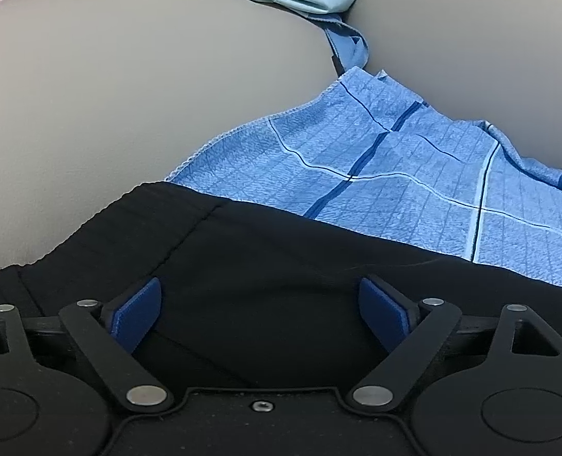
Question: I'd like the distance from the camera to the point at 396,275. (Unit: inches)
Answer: Maybe 5.2 inches.

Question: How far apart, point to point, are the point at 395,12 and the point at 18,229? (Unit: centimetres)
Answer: Best guess: 44.8 centimetres.

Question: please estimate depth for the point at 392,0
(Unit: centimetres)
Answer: Depth: 40.0 centimetres.

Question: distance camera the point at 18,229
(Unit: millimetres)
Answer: Around 170 millimetres.

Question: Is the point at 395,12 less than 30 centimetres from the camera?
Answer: no

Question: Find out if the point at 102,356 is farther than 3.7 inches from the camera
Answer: no

